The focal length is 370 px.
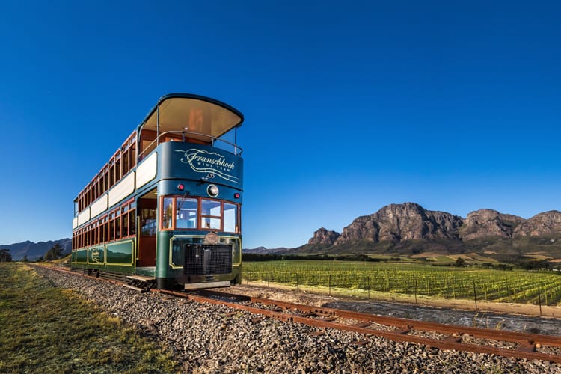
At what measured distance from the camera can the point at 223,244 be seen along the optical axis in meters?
12.0

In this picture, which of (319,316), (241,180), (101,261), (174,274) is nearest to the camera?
(319,316)

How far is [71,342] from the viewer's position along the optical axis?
24.5 feet

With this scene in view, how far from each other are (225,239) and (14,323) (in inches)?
234

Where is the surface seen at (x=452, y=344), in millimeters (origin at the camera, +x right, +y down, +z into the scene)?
(2607, 2380, 5551)

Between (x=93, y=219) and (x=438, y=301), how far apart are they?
21.3m

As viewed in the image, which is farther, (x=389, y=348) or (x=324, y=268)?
(x=324, y=268)

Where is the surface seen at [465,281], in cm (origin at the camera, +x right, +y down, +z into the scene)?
(2220, 1135, 4403)

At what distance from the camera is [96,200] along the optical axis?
19.8 meters

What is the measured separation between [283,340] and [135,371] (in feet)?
7.72

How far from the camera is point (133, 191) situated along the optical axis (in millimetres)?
13547

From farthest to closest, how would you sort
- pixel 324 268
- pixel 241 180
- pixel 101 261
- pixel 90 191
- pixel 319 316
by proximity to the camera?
pixel 324 268 > pixel 90 191 > pixel 101 261 > pixel 241 180 > pixel 319 316

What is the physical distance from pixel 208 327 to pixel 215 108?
25.9 feet

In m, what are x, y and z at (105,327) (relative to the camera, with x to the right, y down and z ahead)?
(-4.11, 3.32, 8.63)

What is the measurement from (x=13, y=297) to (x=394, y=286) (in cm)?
2951

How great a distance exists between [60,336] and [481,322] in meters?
11.3

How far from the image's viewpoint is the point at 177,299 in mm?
11211

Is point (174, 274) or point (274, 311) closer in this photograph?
point (274, 311)

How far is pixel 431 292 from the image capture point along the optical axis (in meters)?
31.0

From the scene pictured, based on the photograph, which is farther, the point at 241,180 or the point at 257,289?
the point at 257,289

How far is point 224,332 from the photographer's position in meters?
7.17

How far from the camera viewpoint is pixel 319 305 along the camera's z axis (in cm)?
1363

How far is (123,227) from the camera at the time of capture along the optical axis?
1435 centimetres
